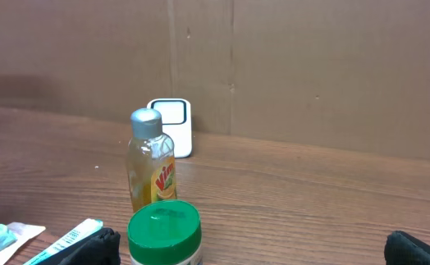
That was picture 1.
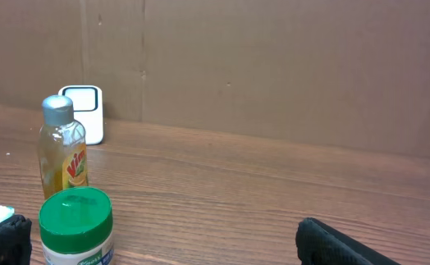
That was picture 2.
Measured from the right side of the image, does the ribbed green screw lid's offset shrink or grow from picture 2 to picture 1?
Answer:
shrink
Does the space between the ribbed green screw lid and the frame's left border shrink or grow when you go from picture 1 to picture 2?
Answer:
shrink
